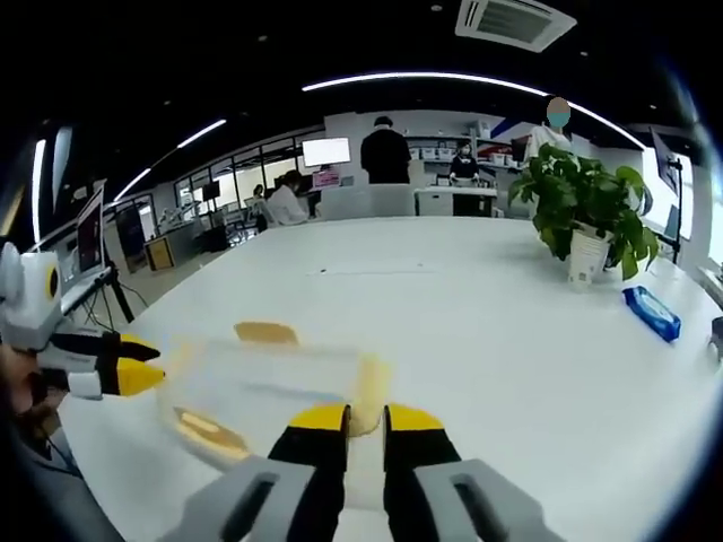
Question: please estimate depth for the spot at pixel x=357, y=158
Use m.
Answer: 4.08 m

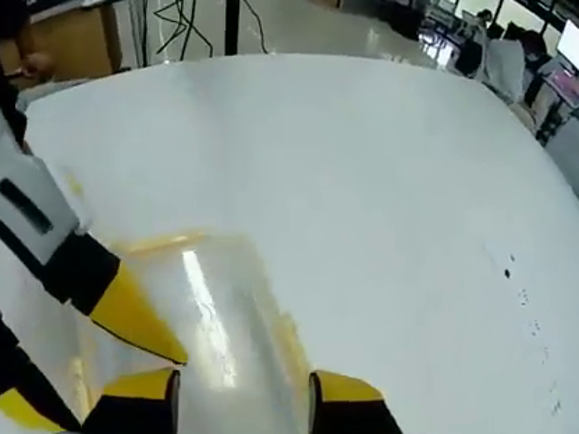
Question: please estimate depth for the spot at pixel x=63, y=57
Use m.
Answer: 1.17 m

